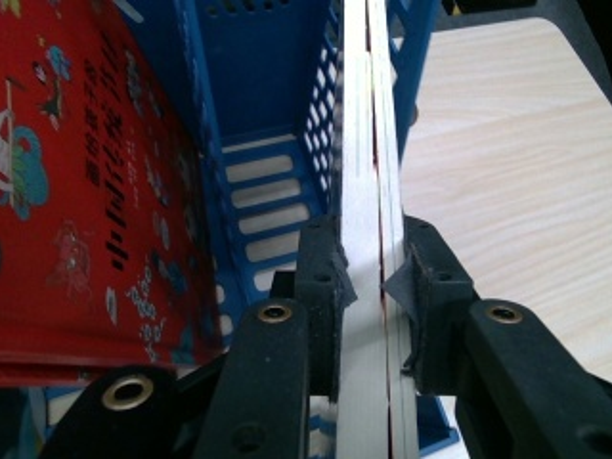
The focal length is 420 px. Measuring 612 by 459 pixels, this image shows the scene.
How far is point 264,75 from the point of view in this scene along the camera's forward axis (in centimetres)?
29.9

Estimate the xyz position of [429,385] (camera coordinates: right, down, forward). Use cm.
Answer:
(2.4, 3.0, 8.0)

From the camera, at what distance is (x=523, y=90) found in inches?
16.74

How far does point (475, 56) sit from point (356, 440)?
1.509 ft

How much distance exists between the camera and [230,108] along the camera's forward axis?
0.32 metres

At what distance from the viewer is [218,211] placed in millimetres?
332

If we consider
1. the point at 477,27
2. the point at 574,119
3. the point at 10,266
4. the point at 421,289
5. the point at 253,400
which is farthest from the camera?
the point at 477,27

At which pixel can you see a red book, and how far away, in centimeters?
(29, 180), 11.6 centimeters

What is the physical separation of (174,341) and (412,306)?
151 mm

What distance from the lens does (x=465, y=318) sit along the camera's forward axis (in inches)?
2.85

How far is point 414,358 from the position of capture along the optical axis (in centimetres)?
8.1

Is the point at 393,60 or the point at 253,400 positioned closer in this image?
the point at 253,400

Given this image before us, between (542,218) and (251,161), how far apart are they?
268 mm

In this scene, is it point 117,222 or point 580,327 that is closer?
point 117,222

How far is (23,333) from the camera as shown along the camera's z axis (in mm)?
103

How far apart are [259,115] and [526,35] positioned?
33.8 cm

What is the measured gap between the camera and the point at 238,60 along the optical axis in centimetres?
27.8

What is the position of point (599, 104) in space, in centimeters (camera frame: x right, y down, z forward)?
(31.8, -13.6, 43.1)

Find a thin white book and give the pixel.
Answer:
(364, 144)
